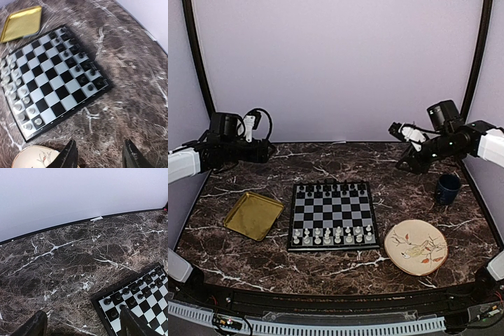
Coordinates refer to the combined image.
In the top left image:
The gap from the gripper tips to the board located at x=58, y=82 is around 24.7 cm.
